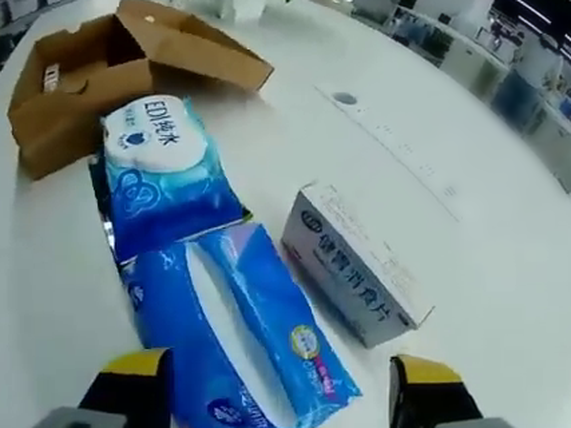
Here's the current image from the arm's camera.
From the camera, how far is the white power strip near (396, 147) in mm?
359 mm
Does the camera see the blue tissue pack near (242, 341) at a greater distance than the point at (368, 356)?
no
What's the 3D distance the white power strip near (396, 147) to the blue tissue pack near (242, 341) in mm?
329 mm
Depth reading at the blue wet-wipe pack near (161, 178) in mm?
171 mm
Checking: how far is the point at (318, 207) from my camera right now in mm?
180 mm
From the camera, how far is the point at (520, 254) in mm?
294 mm
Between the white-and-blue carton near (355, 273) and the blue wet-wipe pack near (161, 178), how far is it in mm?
139 mm
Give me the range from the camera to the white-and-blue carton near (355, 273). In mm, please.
171 mm
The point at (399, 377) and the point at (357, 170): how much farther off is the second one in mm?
227 mm
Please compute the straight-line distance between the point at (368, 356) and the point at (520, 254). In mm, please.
297 mm
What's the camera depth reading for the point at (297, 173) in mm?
286 mm
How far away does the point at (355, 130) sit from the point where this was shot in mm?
359 mm
